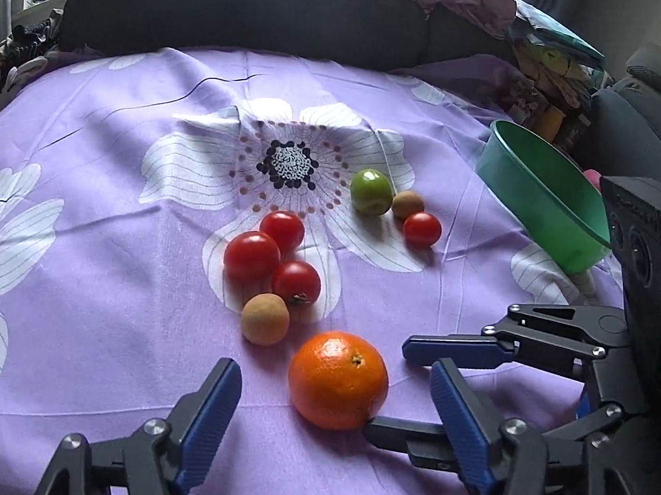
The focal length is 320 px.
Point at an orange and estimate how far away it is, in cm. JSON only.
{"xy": [338, 380], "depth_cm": 12.0}
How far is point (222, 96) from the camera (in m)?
0.257
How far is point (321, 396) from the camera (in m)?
0.119
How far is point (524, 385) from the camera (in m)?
0.165
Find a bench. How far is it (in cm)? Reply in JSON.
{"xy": [82, 357], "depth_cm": 10.4}
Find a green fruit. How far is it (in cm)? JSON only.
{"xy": [371, 191], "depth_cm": 22.3}
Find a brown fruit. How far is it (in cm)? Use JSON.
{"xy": [265, 317], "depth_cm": 14.6}
